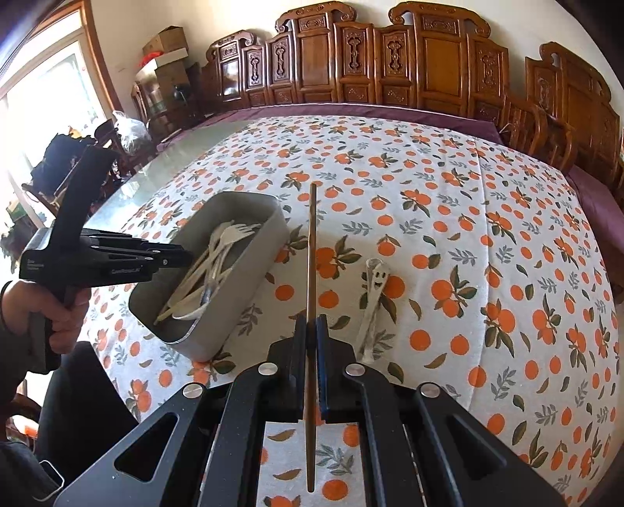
Question: Need to know how much deeper point column 161, row 89 is than point column 470, row 349.
Answer: about 104.5 cm

Question: Need to know how much deeper point column 154, row 112 is than point column 193, row 278.
Answer: about 105.7 cm

Question: Need to know how much deeper point column 168, row 114 is than point column 466, row 304.
Answer: about 111.8 cm

